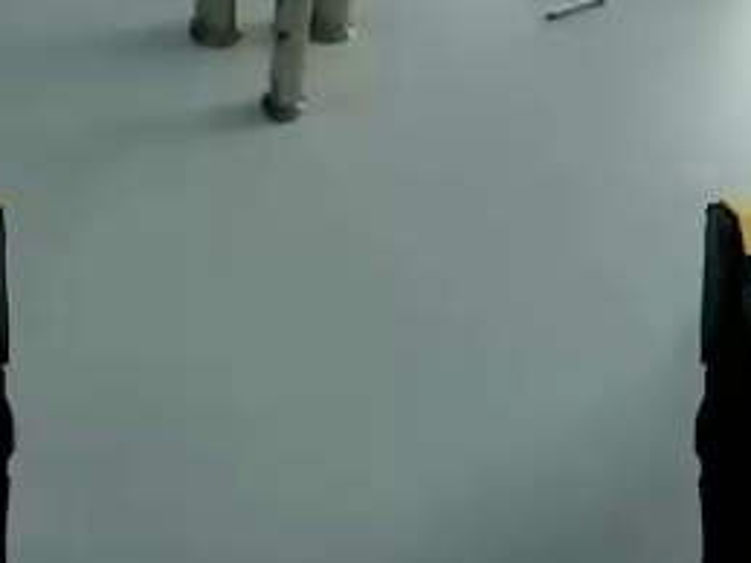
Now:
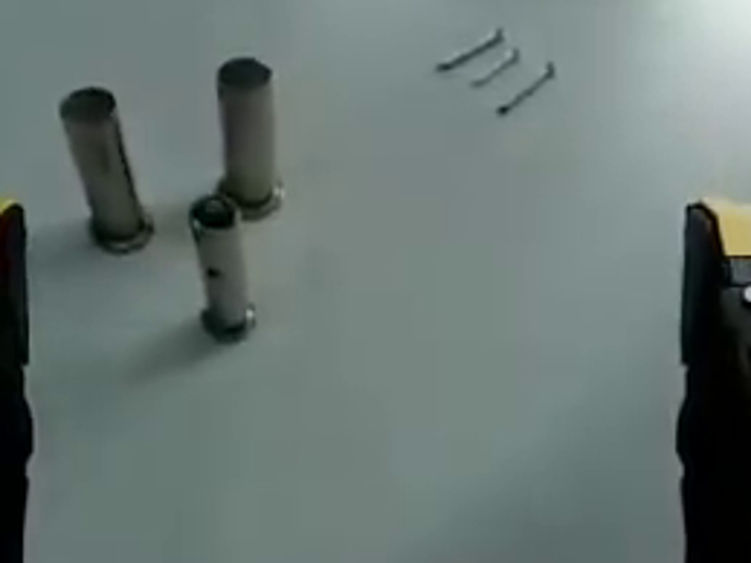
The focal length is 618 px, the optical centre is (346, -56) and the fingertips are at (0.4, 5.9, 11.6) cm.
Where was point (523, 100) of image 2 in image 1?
[571, 13]
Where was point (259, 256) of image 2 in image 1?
[318, 66]
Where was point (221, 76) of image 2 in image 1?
out of view
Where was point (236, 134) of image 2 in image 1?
out of view
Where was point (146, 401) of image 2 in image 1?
[201, 150]
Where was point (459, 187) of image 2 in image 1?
[500, 60]
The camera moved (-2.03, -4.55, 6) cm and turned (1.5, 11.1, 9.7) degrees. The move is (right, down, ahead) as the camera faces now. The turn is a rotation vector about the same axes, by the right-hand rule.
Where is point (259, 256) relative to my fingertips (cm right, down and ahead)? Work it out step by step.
In image 1: (318, 66)
Lens distortion: too large to triangulate
Estimated depth: about 20.5 cm
Right of the camera: about -3.2 cm
Down from the camera: about 11.5 cm
From the fingertips = (right, down, depth) - fingertips = (-3.2, 11.5, 20.5) - (0.4, 5.9, 11.6) = (-3.6, 5.6, 8.9) cm
If I closed now, would that point be between the fingertips? no
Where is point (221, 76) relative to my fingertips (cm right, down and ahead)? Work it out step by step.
In image 1: out of view, so can't triangulate
Estimated depth: about 20.2 cm
Right of the camera = (x - centre x) * depth / focal length = (221 - 346) * 20.2 / 618 = -4.1 cm
Down from the camera = (y - centre y) * depth / focal length = (76 - (-56)) * 20.2 / 618 = 4.3 cm
From the fingertips = (right, down, depth) - fingertips = (-4.1, 4.3, 20.2) - (0.4, 5.9, 11.6) = (-4.5, -1.6, 8.6) cm
If I closed now, would that point be between the fingertips? no
